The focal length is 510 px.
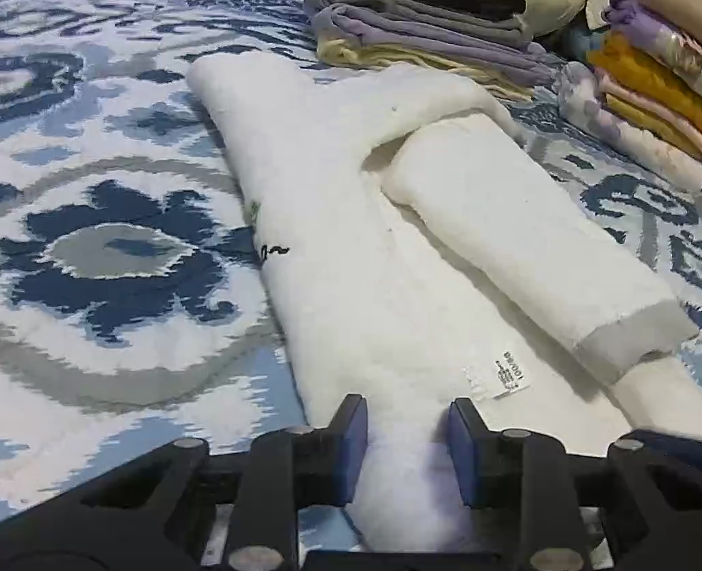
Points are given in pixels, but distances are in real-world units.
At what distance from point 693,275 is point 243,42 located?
0.427 m

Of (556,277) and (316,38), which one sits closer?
(556,277)

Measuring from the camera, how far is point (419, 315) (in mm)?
175

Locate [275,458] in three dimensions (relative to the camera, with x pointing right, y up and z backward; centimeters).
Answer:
(-1.4, -3.1, -9.0)

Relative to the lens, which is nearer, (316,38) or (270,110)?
(270,110)

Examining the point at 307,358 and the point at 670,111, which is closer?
the point at 307,358

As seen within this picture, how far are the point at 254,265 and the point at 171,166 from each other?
0.269 ft

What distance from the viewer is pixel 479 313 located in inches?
7.89

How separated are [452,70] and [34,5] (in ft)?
1.581

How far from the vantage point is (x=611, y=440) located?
0.172 metres

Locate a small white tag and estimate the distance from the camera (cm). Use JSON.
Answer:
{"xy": [504, 375], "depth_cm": 18.1}

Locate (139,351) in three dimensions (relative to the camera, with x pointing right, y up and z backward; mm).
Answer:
(-70, -21, -157)

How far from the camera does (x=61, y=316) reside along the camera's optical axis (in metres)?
0.156

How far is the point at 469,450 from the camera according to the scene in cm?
10.3

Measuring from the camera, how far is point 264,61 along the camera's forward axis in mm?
291

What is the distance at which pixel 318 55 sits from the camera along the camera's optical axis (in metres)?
0.443

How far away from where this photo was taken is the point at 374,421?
14.0 centimetres

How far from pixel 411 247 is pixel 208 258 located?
8.4cm

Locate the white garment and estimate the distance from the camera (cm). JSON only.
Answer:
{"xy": [335, 234], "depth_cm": 19.2}
